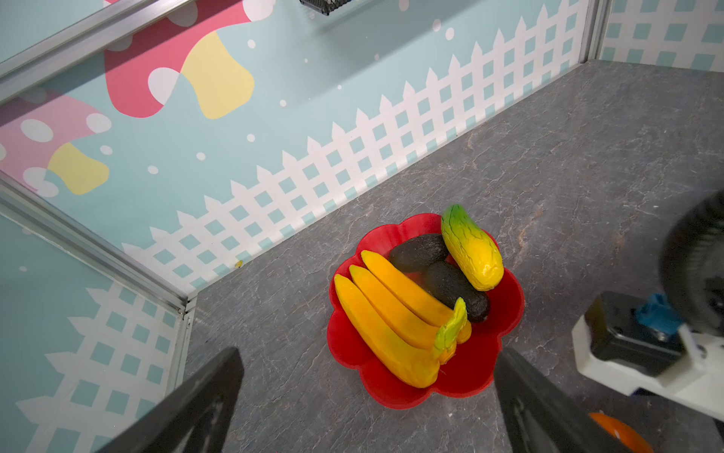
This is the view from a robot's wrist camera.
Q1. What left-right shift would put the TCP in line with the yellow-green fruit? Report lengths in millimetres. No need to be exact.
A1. right: 131

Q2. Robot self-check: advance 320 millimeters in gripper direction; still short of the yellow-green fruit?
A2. nope

